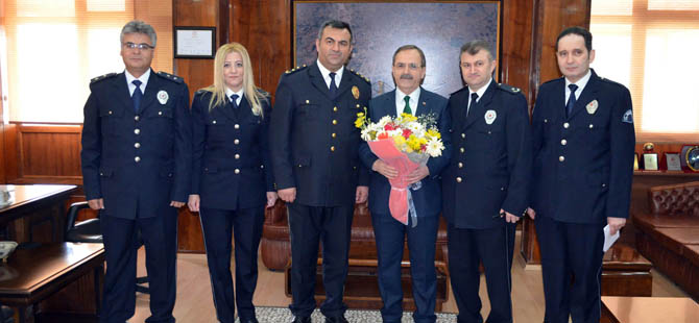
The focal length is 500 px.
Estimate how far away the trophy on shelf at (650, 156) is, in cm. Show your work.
Opposite edges: (649, 142), (650, 170)
True size ≈ 31.1 cm
Apparent size = √((650 - 649)² + (170 - 142)²) = 28 px
Distance = focal length × true size / apparent size = 500 × 31.1 / 28 = 555.4 cm
